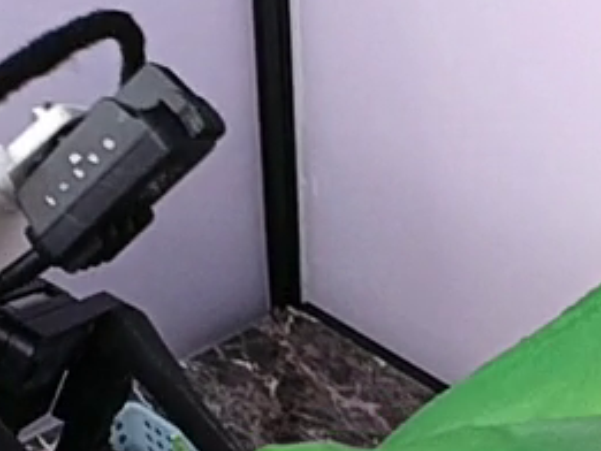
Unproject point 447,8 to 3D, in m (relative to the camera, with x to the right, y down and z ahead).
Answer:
(0.132, -0.194, 0.681)

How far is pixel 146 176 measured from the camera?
180 mm

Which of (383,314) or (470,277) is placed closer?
(470,277)

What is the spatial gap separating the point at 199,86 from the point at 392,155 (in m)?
0.217

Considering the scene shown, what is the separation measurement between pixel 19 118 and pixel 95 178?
0.561 meters

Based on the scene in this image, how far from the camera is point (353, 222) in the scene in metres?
0.872

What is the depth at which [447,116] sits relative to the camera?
0.725m

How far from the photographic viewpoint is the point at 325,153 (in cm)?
87.4

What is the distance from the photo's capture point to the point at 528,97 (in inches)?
25.53

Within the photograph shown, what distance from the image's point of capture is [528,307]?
28.36 inches

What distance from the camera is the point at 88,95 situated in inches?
28.93

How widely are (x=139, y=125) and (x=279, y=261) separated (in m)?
0.793

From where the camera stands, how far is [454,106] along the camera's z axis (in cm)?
71.6

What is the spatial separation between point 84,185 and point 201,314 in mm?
754

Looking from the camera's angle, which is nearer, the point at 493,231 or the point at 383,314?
the point at 493,231

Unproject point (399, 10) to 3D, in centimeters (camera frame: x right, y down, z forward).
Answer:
(9.4, -20.3, 72.5)

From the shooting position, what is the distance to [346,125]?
831 mm

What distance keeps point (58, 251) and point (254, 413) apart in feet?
2.055

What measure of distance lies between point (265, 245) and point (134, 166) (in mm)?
790

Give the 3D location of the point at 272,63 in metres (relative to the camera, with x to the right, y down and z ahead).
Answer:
(-0.030, -0.179, 0.857)
